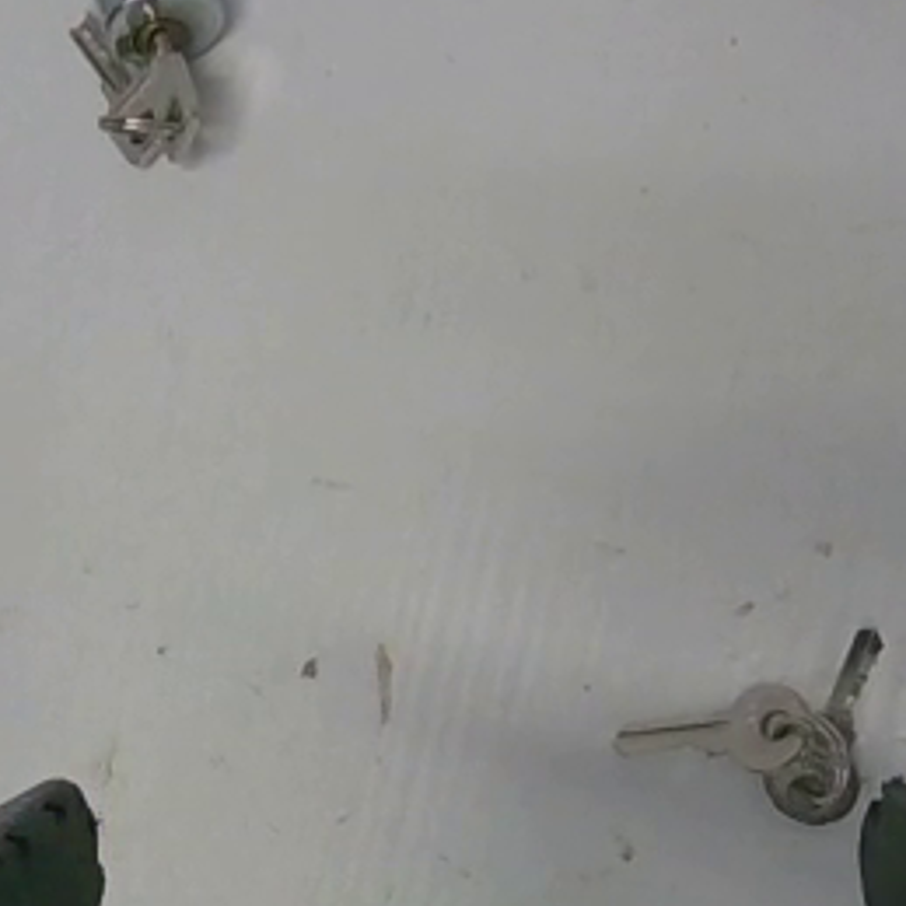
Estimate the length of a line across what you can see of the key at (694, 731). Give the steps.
True size: about 3.1 cm
Endpoints: (624, 731), (802, 731)
Size in pixels = 802 - 624 = 178 px
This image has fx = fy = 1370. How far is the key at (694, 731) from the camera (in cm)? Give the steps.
Depth = focal length * true size / size in pixels = 1370 * 3.1 / 178 = 23.9 cm
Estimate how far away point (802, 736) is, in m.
0.228
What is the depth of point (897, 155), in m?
0.229
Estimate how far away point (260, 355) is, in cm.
27.5
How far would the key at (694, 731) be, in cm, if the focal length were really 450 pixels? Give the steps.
Depth = focal length * true size / size in pixels = 450 * 3.1 / 178 = 7.8 cm
